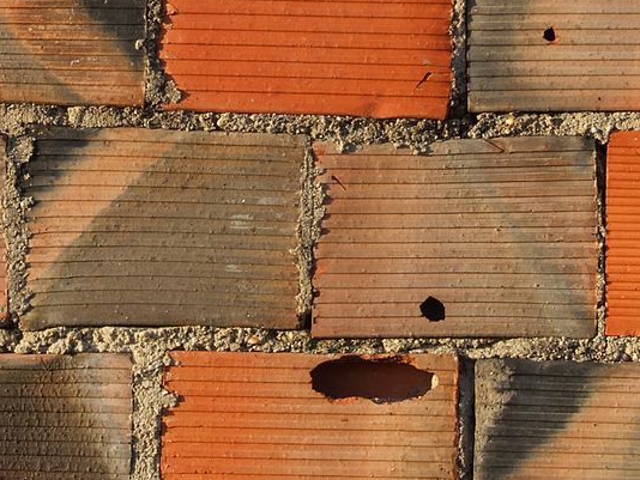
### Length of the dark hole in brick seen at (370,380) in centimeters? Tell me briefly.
Roughly 9.9cm.

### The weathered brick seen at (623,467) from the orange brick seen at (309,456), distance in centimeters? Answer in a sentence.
It comes to 25.7cm.

